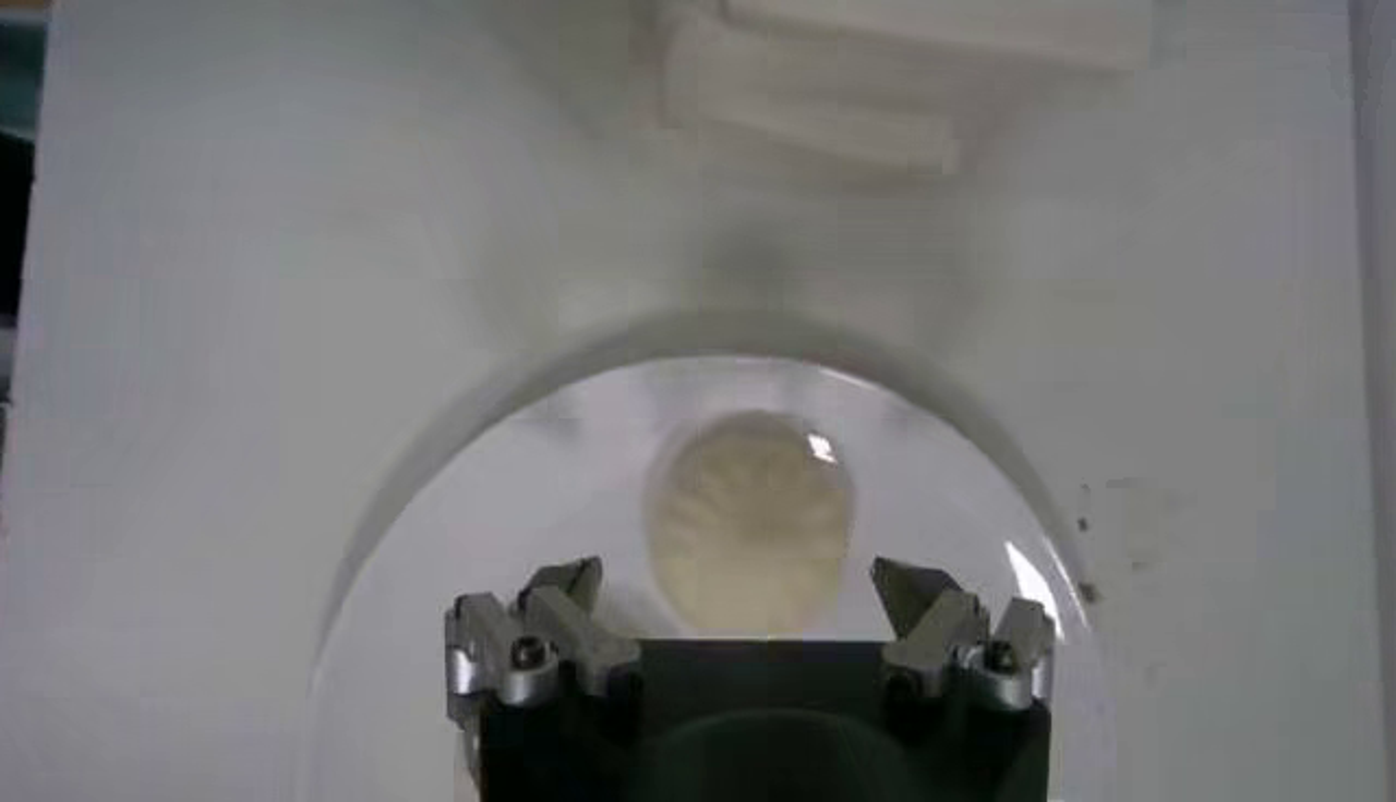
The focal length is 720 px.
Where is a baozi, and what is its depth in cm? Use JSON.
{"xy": [753, 524], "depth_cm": 28.5}
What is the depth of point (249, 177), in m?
0.287
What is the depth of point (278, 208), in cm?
28.7
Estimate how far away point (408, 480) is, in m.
0.283
